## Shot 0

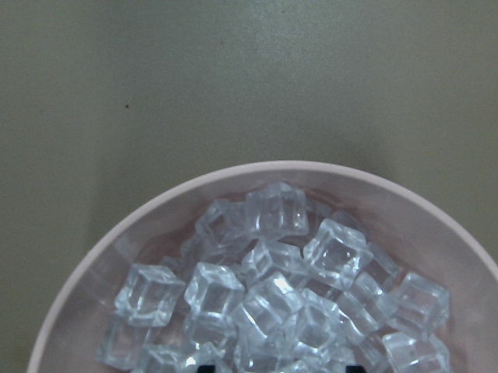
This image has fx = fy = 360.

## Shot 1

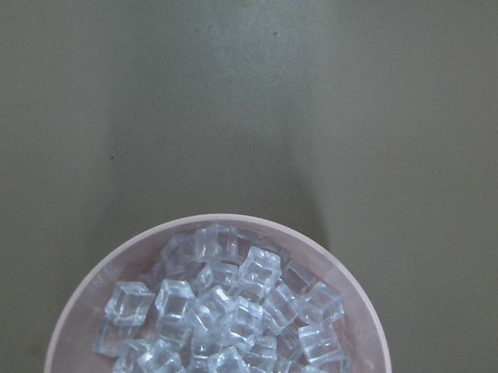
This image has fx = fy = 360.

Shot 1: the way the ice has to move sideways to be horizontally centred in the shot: right.
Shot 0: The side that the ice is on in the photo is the left.
